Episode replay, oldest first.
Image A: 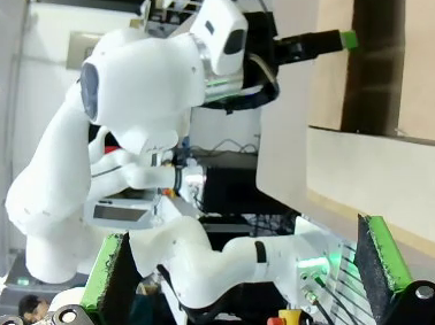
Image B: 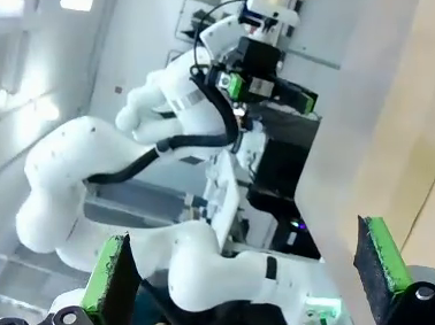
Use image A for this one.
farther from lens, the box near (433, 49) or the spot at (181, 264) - The spot at (181, 264)
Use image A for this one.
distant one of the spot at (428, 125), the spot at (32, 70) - The spot at (32, 70)
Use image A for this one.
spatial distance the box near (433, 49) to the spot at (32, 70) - 6087 mm
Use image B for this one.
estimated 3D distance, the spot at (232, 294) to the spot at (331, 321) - 232 mm
